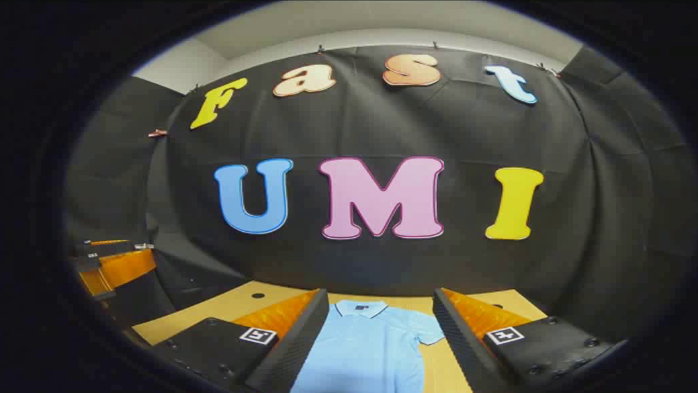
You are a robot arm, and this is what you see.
Query: So how far away from us is point column 410, row 234 in this picture?
Result: 58.2 centimetres.
Query: So how far away from us is point column 483, row 308 in this picture?
Result: 8.3 centimetres.
Query: So how far away from us is point column 288, row 348 in this picture?
Result: 6.1 centimetres.
Query: So how far away from us is point column 537, row 139 in this picture?
Result: 42.8 centimetres.
Query: So how far away from us is point column 251, row 112 in this picture?
Result: 69.2 centimetres.
Query: So how far away from us is point column 221, row 283 in this picture?
Result: 68.9 centimetres.
Query: What's the range from the camera to point column 463, row 351?
Result: 5.6 centimetres.
Query: How far off is point column 483, row 308 from point column 251, row 112?
Result: 92.5 centimetres.
